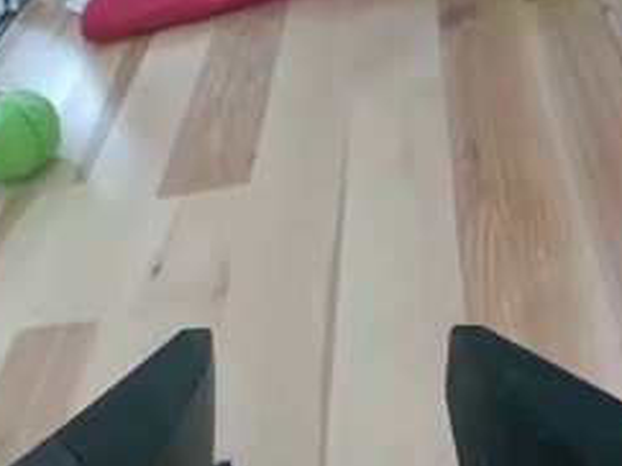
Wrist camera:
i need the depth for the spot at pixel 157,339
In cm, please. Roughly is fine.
30
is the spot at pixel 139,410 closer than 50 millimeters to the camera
no
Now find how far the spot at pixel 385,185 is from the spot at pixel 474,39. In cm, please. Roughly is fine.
11
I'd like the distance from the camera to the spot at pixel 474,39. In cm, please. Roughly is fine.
41
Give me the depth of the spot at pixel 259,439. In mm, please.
257
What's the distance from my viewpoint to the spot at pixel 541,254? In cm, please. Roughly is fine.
29
